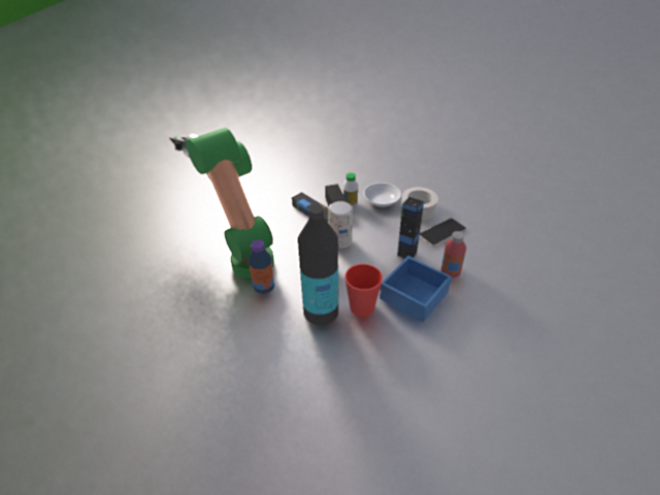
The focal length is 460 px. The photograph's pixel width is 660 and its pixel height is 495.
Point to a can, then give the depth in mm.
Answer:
[341,222], 1251 mm

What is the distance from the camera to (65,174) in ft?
5.380

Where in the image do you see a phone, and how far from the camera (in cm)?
(441,232), 135.1 cm

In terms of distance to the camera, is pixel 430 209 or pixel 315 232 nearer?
pixel 315 232

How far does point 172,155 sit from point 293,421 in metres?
1.174

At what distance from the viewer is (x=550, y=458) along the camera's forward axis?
0.857 metres

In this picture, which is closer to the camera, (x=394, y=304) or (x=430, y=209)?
(x=394, y=304)

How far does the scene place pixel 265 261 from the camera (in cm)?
112.9

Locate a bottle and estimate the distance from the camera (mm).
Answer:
(261, 268), 1134 mm

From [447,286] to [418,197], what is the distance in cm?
40.9

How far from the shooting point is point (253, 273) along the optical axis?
1.153 m

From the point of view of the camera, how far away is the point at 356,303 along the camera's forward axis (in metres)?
1.092

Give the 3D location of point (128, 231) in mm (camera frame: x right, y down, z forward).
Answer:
(-598, -47, 1394)

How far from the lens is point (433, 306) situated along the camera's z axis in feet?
3.692

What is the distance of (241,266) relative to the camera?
3.997 ft

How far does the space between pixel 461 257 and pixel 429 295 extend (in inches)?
5.02

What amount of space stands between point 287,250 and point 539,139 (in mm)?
1125

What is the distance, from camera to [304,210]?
1430mm

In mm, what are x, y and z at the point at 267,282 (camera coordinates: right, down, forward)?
(-156, 87, 1170)

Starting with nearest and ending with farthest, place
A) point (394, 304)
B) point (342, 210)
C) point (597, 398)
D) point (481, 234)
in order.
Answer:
point (597, 398)
point (394, 304)
point (342, 210)
point (481, 234)
